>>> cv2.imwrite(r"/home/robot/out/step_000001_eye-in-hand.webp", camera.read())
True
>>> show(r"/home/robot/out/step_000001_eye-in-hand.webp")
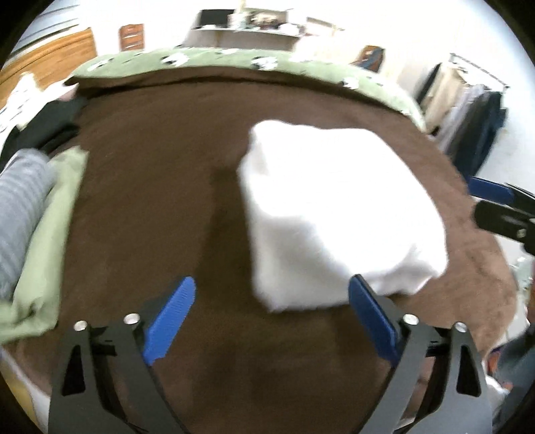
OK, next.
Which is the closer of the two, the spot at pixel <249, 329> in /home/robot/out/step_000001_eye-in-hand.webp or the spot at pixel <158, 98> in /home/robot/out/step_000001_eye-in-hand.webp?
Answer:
The spot at pixel <249, 329> in /home/robot/out/step_000001_eye-in-hand.webp.
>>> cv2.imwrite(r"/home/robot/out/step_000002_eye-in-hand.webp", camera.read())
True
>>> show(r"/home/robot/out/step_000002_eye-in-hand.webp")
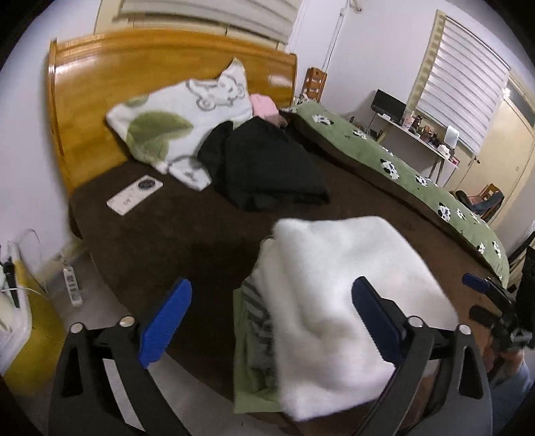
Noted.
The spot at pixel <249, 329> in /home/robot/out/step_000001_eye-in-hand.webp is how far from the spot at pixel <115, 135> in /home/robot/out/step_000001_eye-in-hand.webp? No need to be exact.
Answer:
50cm.
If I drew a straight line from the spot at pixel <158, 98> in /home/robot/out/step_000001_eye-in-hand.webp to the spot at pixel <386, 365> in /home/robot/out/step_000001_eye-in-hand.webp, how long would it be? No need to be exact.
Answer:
81cm.
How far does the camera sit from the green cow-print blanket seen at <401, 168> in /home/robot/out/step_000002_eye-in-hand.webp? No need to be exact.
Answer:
85cm.
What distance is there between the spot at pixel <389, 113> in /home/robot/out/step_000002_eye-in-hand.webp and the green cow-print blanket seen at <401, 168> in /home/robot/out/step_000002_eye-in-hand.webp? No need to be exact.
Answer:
125cm.
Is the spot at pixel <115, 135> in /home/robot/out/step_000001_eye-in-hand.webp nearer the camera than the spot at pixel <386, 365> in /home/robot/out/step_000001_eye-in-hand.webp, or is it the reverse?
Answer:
The spot at pixel <386, 365> in /home/robot/out/step_000001_eye-in-hand.webp.
